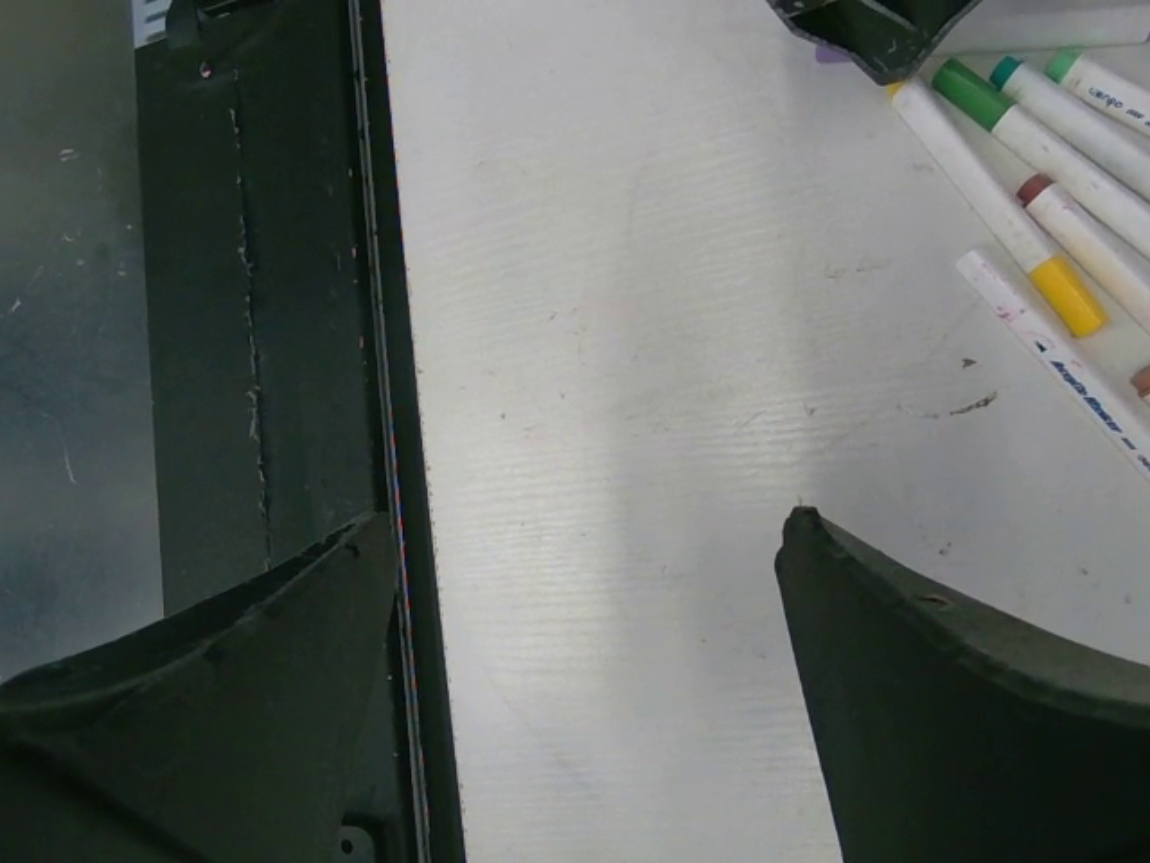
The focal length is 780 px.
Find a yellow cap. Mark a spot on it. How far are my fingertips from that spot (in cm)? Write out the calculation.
Where the fingertips would meet: pixel (585, 531), depth ≈ 14.9 cm
Yellow cap: pixel (1053, 277), depth ≈ 27.8 cm
Ahead = object depth − fingertip depth = 27.8 − 14.9 = 12.9 cm
Right of the fingertips ≈ 16.8 cm
Down from the fingertips ≈ -7.6 cm
Distance = √(ahead² + right² + down²) = √(12.9² + 16.8² + (-7.6)²) = 22.5 cm
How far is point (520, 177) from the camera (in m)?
0.352
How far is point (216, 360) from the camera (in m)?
0.396
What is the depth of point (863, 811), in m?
0.106
